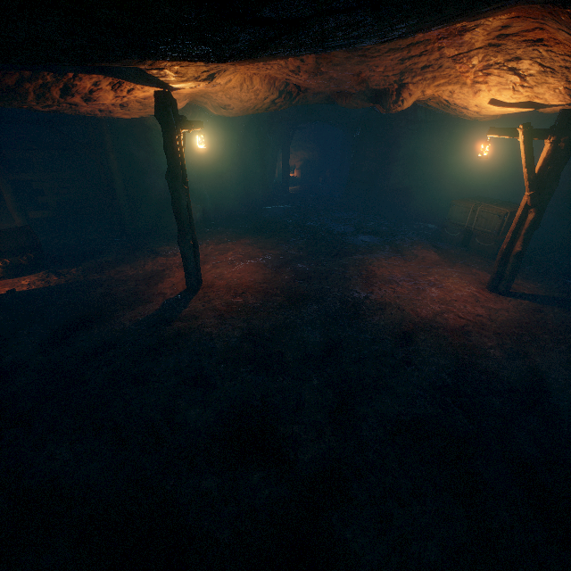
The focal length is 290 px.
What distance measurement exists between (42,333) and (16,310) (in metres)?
1.49

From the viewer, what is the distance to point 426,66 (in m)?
5.82

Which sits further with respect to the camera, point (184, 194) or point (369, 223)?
point (369, 223)

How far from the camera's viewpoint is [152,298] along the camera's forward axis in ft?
25.5

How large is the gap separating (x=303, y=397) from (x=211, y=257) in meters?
6.69

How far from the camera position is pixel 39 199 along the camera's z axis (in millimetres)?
10531

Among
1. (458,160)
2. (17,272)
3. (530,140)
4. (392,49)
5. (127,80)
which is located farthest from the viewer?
(458,160)

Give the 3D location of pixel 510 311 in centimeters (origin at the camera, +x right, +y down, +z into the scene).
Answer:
(588, 69, 745)

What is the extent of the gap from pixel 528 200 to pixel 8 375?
38.9 ft

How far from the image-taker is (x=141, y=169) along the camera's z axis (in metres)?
12.5

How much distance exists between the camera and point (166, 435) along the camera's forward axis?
4.27 metres

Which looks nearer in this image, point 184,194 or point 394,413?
point 394,413

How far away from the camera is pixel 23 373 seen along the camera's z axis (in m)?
5.33

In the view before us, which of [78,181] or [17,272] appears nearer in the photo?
[17,272]

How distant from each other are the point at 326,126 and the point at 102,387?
79.1ft

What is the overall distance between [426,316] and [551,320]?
123 inches

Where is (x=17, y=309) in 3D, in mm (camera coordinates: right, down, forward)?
(-6647, 586, 7078)

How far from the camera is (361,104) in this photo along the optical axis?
8.73 m

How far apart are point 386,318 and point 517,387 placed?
275 centimetres

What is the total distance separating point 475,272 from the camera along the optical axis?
377 inches

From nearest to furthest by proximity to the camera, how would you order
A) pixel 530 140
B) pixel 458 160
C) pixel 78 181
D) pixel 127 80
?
pixel 127 80 → pixel 530 140 → pixel 78 181 → pixel 458 160

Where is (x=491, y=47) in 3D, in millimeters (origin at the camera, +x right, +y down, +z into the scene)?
(3438, -3975, 4773)

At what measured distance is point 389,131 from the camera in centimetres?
1438
